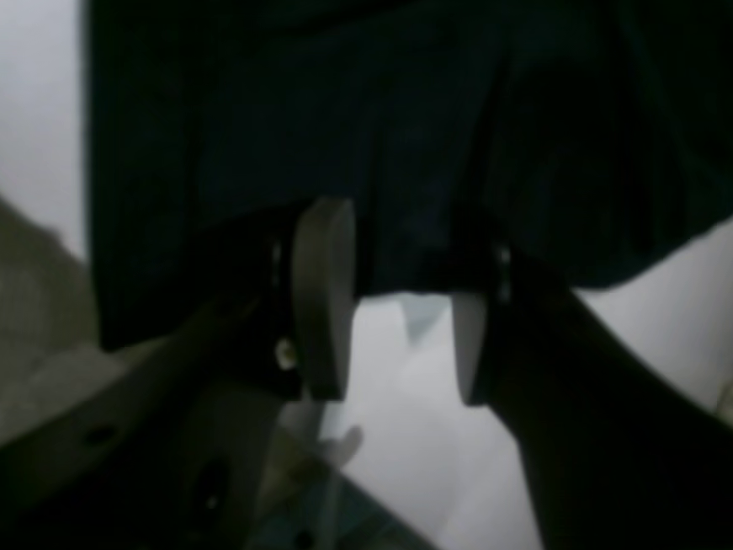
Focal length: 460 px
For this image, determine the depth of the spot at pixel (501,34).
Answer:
16.8 cm.
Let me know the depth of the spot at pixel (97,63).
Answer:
11.5 cm.
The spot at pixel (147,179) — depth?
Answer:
12.5 cm.
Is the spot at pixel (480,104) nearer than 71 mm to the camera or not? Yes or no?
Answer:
No.
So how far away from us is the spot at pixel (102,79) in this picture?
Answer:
11.6 cm.
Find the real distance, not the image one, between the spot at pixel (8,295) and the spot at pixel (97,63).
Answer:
66.3 cm.
